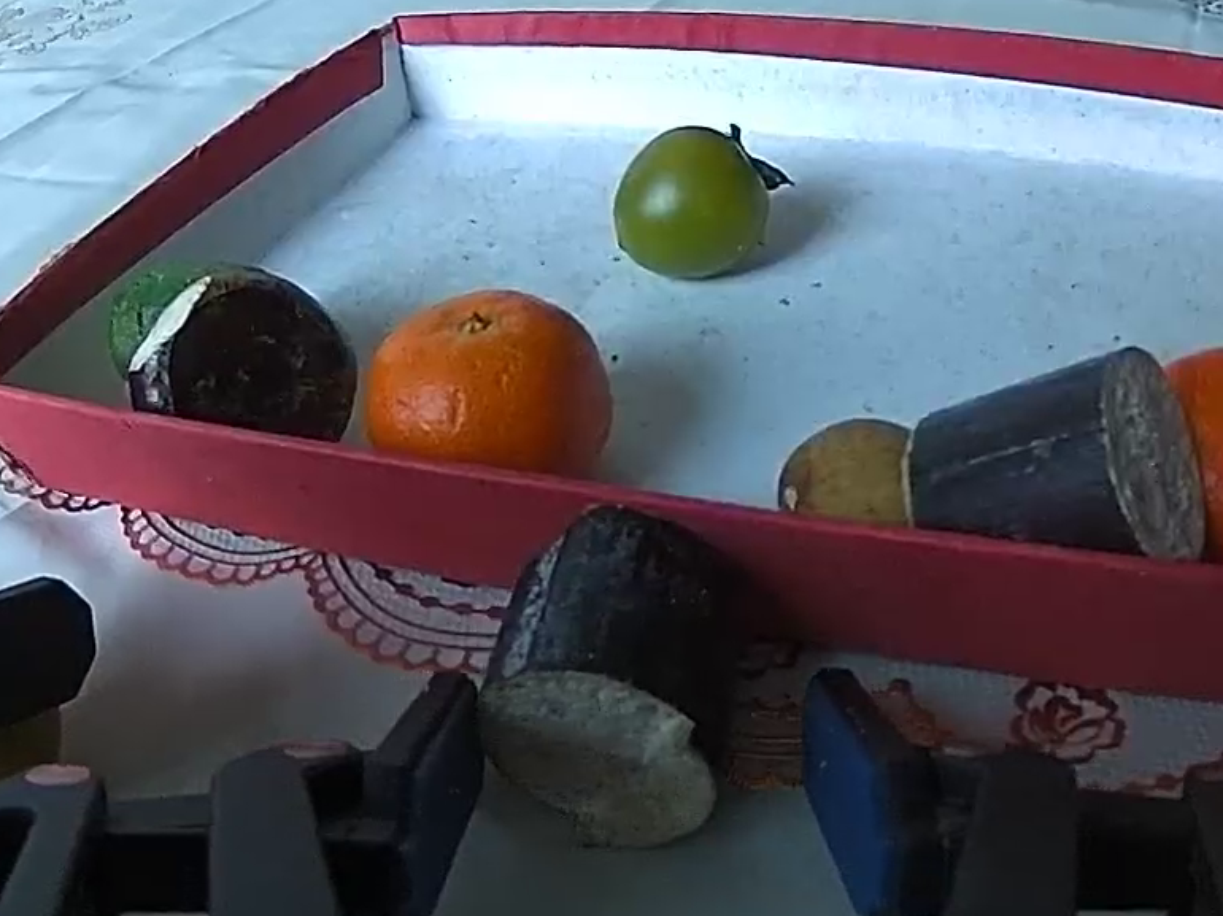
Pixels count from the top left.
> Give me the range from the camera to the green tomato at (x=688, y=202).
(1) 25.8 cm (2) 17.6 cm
1
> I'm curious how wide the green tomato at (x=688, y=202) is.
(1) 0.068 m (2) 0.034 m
2
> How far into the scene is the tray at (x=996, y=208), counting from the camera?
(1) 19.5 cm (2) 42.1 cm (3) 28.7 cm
3
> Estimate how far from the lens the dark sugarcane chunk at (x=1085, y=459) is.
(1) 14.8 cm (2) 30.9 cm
1
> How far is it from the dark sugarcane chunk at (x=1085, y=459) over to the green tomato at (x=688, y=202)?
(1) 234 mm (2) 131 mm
2
